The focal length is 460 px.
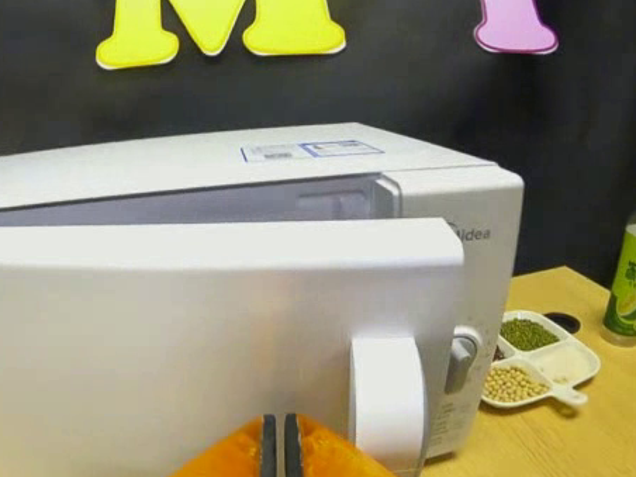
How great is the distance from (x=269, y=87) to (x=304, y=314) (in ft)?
1.697

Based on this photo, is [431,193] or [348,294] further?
[431,193]

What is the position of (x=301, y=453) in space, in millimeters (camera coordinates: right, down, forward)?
(-4, 70, 115)

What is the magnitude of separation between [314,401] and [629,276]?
405 millimetres

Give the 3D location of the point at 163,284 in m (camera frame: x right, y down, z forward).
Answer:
(-0.048, 0.017, 0.133)

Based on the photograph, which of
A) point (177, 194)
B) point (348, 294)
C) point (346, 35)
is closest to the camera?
point (348, 294)

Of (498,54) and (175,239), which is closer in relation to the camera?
(175,239)

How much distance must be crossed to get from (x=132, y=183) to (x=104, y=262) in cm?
9.0

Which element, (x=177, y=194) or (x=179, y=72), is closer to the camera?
(x=177, y=194)

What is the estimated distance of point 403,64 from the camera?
23.97 inches

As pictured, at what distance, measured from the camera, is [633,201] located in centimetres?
77.5

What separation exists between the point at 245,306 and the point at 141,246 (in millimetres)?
40

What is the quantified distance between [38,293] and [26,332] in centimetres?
2.4

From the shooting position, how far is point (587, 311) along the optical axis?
0.497 meters

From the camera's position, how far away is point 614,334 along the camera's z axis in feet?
1.360

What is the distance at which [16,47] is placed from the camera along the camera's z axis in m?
0.454

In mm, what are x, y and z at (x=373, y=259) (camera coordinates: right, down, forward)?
(17, 7, 136)

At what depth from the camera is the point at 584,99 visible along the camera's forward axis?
2.244 ft

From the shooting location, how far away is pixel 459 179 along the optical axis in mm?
203

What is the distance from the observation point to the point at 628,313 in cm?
39.7

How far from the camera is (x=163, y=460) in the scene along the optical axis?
6.65 inches

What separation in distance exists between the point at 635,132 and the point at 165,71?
87.4 centimetres

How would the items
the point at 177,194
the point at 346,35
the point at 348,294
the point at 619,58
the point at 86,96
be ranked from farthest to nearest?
the point at 619,58 > the point at 346,35 > the point at 86,96 > the point at 177,194 > the point at 348,294
